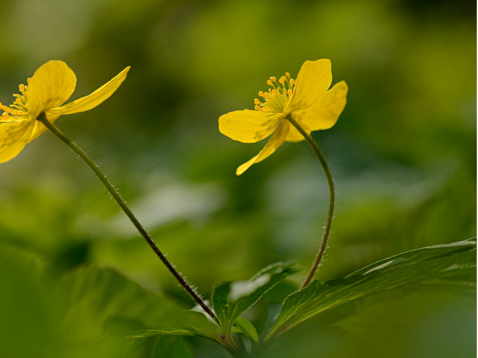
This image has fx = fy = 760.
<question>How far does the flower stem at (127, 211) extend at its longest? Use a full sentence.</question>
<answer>The span of the flower stem at (127, 211) along its longest direction is 30mm.</answer>
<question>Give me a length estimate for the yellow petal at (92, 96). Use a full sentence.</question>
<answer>The estimate for the length of the yellow petal at (92, 96) is 12mm.</answer>
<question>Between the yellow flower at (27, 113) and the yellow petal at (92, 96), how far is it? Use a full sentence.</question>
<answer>Going straight from the yellow petal at (92, 96) to the yellow flower at (27, 113) covers 11mm.</answer>
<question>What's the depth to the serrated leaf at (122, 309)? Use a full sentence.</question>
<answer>The distance from the camera to the serrated leaf at (122, 309) is 87mm.</answer>
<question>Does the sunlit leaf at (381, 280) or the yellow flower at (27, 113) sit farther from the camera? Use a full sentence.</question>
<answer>Of the sunlit leaf at (381, 280) and the yellow flower at (27, 113), the one with the larger depth is the yellow flower.</answer>
